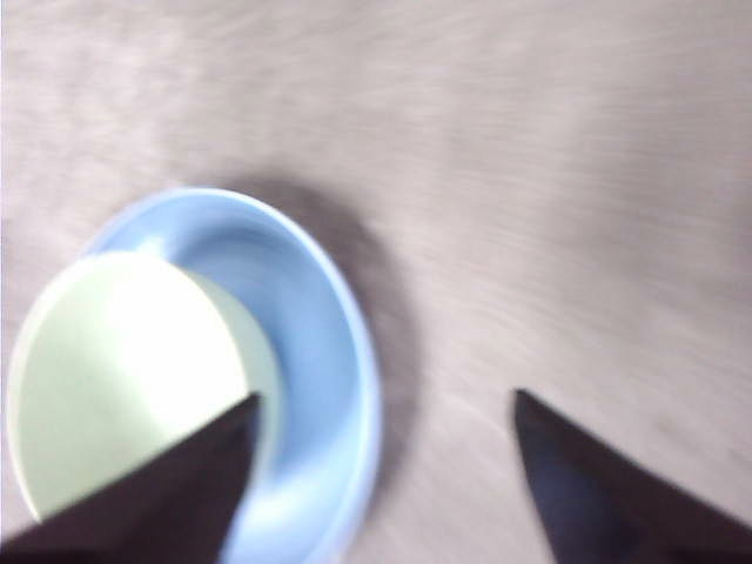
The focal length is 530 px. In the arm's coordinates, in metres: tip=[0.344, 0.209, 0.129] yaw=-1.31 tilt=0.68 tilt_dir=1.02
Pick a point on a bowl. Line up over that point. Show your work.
Bowl: at (118, 376)
Where the gripper would land: (505, 380)
Gap right in the image: about -0.184 m
Gap up in the image: about -0.006 m
Image right, in the arm's axes = (cos(yaw), sin(yaw)) = (cos(-1.31), sin(-1.31)) = (0.258, -0.966)
Image up, in the arm's axes = (-sin(yaw), cos(yaw)) = (0.966, 0.258)
Move = gap right * image right + gap up * image up = -0.184 * (0.258, -0.966) + (-0.006) * (0.966, 0.258) = (-0.053, 0.176) m
New position = tip + move = (0.344, 0.209) + (-0.053, 0.176) = (0.291, 0.385) m
Distance to move = sqrt((-0.053)^2 + 0.176^2) = 0.184 m
Lined up to begin with (within 0.02 m)? 0.184 >= 0.02, so no
